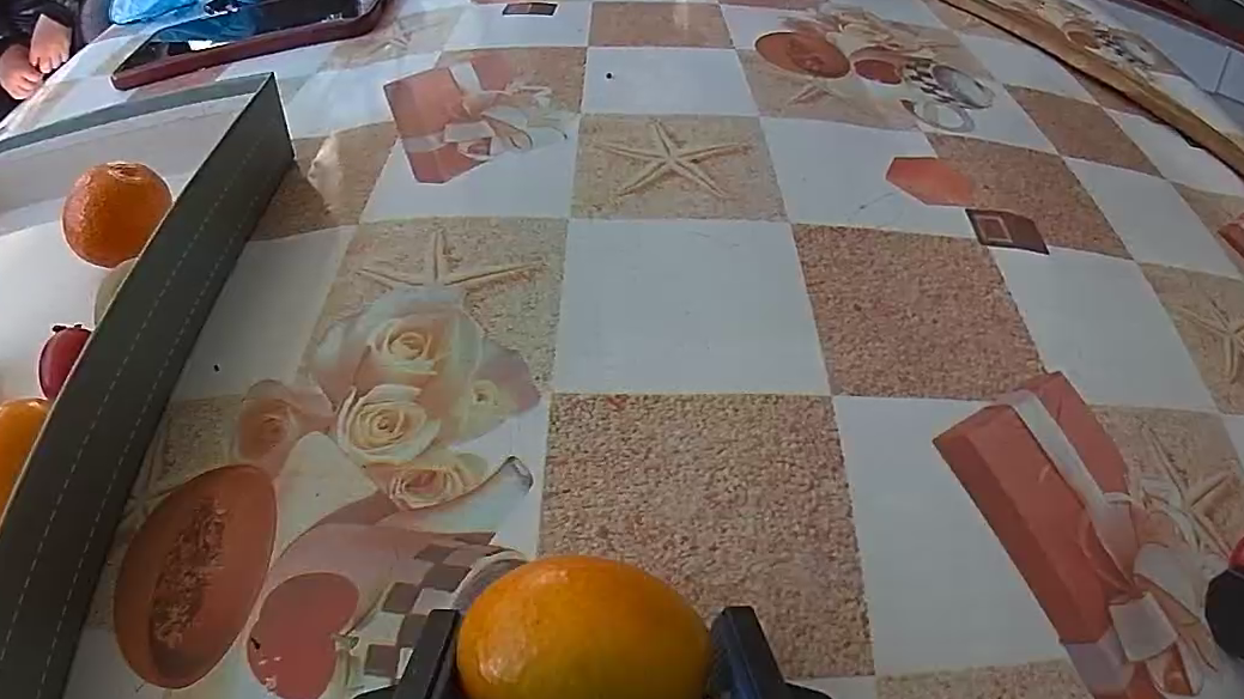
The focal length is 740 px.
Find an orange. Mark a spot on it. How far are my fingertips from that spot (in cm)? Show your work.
Where the fingertips would meet: pixel (586, 639), depth ≈ 13.1 cm
Orange: pixel (582, 660), depth ≈ 9.6 cm
Ahead = object depth − fingertip depth = 9.6 − 13.1 = -3.5 cm
Right of the fingertips ≈ 0.0 cm
Down from the fingertips ≈ -0.6 cm
Straight-line distance = √(ahead² + right² + down²) = √((-3.5)² + 0.0² + (-0.6)²) = 3.6 cm
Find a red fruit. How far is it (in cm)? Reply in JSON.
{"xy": [64, 347], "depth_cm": 15.3}
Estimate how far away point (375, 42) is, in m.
0.302
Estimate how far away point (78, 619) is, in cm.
12.7
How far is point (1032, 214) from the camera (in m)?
0.204
